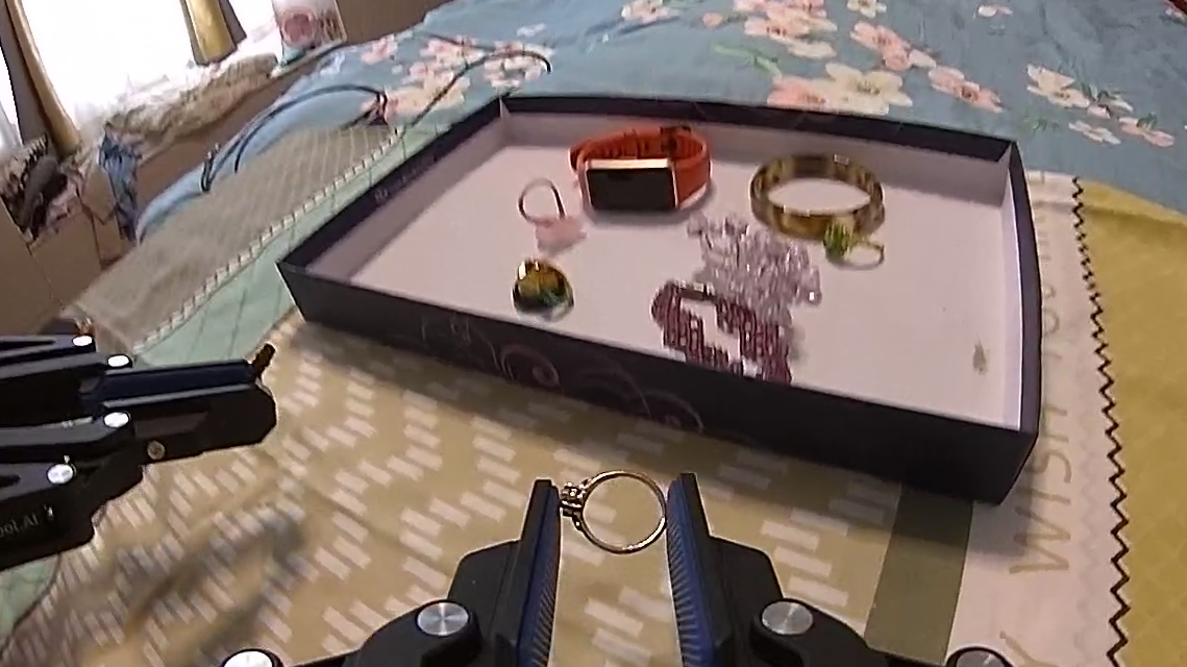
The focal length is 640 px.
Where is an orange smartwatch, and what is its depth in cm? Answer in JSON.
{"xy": [654, 169], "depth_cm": 28.1}
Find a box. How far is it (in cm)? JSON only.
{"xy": [915, 376], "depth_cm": 19.8}
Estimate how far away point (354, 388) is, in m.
0.241
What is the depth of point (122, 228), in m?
1.612
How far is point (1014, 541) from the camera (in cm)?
14.7
